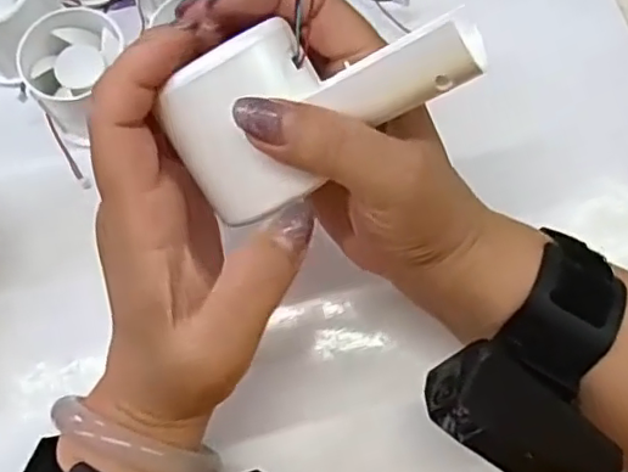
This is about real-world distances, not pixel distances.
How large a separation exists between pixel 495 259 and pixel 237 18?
0.431 ft

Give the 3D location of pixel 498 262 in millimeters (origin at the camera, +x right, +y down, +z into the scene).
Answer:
(70, 9, 266)

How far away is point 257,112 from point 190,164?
4.4 cm

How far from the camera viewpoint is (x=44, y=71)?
0.334 metres

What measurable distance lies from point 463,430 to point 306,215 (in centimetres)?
9.3

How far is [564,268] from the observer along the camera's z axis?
26.6cm

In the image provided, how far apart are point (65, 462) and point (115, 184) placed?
0.112 m

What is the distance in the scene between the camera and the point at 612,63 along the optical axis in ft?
1.192

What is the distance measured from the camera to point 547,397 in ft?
0.842

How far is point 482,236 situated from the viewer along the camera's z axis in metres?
0.267

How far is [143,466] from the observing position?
0.867 ft

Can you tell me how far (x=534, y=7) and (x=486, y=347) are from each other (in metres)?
0.205

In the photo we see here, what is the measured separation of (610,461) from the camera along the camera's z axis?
0.265 m

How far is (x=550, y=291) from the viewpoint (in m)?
0.261

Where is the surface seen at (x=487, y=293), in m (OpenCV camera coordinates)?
(0.066, 0.021, 0.267)

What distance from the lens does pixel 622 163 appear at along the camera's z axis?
0.351 meters

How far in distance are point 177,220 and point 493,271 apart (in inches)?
4.72

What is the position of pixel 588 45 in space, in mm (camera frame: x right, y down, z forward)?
(147, -102, 363)
